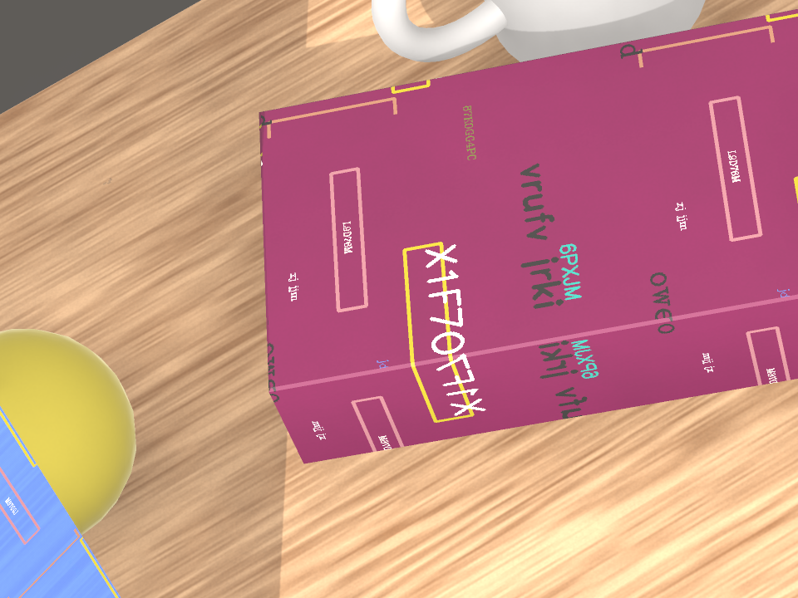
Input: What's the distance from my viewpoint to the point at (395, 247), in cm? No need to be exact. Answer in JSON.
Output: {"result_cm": 79}
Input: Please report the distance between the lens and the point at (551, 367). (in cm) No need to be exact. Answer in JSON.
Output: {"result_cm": 78}
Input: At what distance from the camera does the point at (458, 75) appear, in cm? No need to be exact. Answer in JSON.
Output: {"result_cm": 82}
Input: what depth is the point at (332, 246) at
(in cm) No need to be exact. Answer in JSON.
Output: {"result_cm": 80}
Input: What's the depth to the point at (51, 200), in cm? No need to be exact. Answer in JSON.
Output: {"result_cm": 88}
